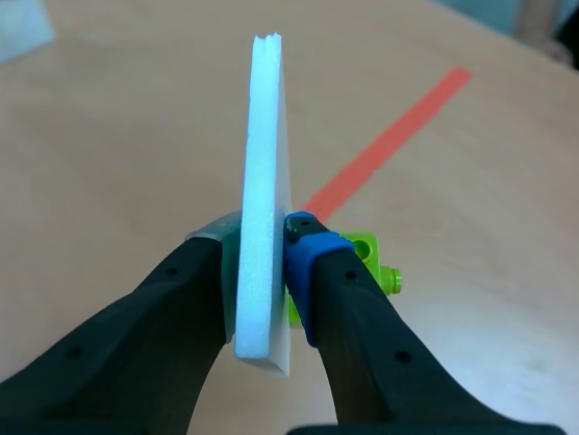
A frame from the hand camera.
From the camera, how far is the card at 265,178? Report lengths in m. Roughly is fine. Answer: Depth: 0.10 m.
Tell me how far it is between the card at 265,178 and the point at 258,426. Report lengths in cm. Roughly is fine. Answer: I get 18 cm.
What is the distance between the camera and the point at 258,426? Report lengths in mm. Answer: Approximately 225 mm.
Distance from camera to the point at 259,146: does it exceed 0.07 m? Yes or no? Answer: yes
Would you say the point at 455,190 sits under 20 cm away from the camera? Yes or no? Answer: no
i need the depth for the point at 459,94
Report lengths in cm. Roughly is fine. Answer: That's 39 cm.
